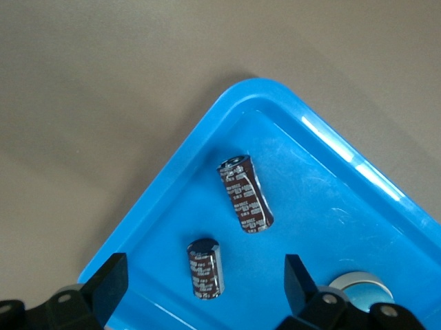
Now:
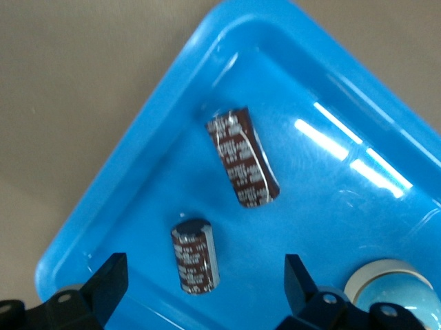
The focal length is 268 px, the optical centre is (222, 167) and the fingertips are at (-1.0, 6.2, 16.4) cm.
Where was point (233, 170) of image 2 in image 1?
[238, 205]
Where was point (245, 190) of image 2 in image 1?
[247, 220]
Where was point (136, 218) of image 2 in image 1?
[158, 238]
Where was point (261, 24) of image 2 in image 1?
[262, 99]
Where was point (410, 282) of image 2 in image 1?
[374, 291]
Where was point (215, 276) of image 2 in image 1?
[221, 284]
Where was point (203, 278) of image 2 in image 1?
[212, 287]
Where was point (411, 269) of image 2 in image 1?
[376, 280]
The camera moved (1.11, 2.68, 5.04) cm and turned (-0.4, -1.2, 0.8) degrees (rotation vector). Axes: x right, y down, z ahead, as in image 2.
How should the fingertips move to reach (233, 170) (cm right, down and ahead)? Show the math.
Match in image 1: (238, 205)
Lens distortion: small
With the camera's turn undone = (238, 205) rotated by (0.4, 1.2, -0.8) degrees = (244, 203)
Parallax in y = 203 − 170 = 33 px
Pixels from centre = 203 − 167 = 36 px
Depth = (focal length × move down − pixels from centre × move ahead) / parallax = (268 × 2.68 − 36 × 5.04) / 33 = (718.24 − 181.44) / 33 = 536.8 / 33 = 16.3 cm
Right of the camera = (x − centre x) × depth / focal length = (233 − 222) × 16.3 / 268 = 0.7 cm
Down from the camera = (y − centre y) × depth / focal length = (170 − 167) × 16.3 / 268 = 0.2 cm
From the fingertips = (right, down, depth) − fingertips = (0.7, 0.2, 16.3) − (-1.0, 6.2, 16.4) = (1.7, -6.0, -0.1) cm
Between the fingers? no
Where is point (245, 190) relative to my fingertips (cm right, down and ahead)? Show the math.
Match in image 1: (247, 220)
Lens distortion: small
With the camera's turn undone = (247, 220) rotated by (0.4, 1.2, -0.8) degrees = (253, 218)
Parallax in y = 218 − 190 = 28 px
Pixels from centre = 218 − 167 = 51 px
Depth = (focal length × move down − pixels from centre × move ahead) / parallax = (268 × 2.68 − 51 × 5.04) / 28 = (718.24 − 257.04) / 28 = 461.2 / 28 = 16.5 cm
Right of the camera = (x − centre x) × depth / focal length = (245 − 222) × 16.5 / 268 = 1.4 cm
Down from the camera = (y − centre y) × depth / focal length = (190 − 167) × 16.5 / 268 = 1.4 cm
From the fingertips = (right, down, depth) − fingertips = (1.4, 1.4, 16.5) − (-1.0, 6.2, 16.4) = (2.4, -4.8, 0.1) cm
Between the fingers? no
